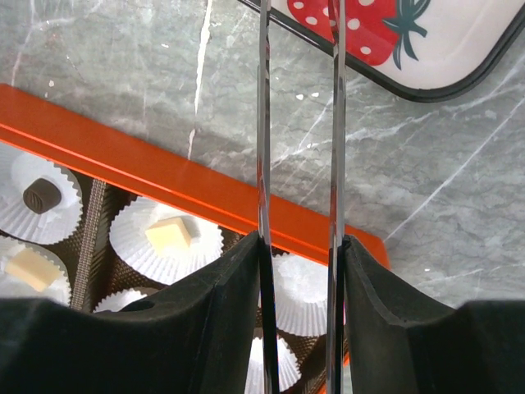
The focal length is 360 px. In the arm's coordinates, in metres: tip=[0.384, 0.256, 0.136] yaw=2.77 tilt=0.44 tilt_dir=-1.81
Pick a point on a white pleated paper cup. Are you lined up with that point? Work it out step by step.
White pleated paper cup: pixel (0, 168)
Going straight down, the gripper lands at: (317, 149)
Offset right in the picture ≈ -0.233 m
Offset up in the picture ≈ -0.011 m
Picture right, in the arm's axes = (cos(yaw), sin(yaw)) = (cos(2.77), sin(2.77)) = (-0.932, 0.363)
Picture up, in the arm's axes = (-sin(yaw), cos(yaw)) = (-0.363, -0.932)
Move = offset right × picture right + offset up × picture up = -0.233 × (-0.932, 0.363) + (-0.011) × (-0.363, -0.932) = (0.221, -0.074) m
Goal = tip + move = (0.384, 0.256) + (0.221, -0.074) = (0.605, 0.182) m
Distance to move = √(0.221² + (-0.074)²) = 0.233 m
Lined up (within 0.02 m)? 0.233 ≥ 0.02, so no
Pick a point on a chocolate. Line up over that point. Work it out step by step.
Chocolate: pixel (41, 193)
Going straight down, the gripper lands at: (317, 149)
Offset right in the picture ≈ -0.212 m
Offset up in the picture ≈ -0.032 m
Picture right, in the arm's axes = (cos(yaw), sin(yaw)) = (cos(2.77), sin(2.77)) = (-0.932, 0.363)
Picture up, in the arm's axes = (-sin(yaw), cos(yaw)) = (-0.363, -0.932)
Move = offset right × picture right + offset up × picture up = -0.212 × (-0.932, 0.363) + (-0.032) × (-0.363, -0.932) = (0.209, -0.047) m
Goal = tip + move = (0.384, 0.256) + (0.209, -0.047) = (0.593, 0.209) m
Distance to move = √(0.209² + (-0.047)²) = 0.214 m
Already lined up (within 0.02 m)? 0.214 ≥ 0.02, so no
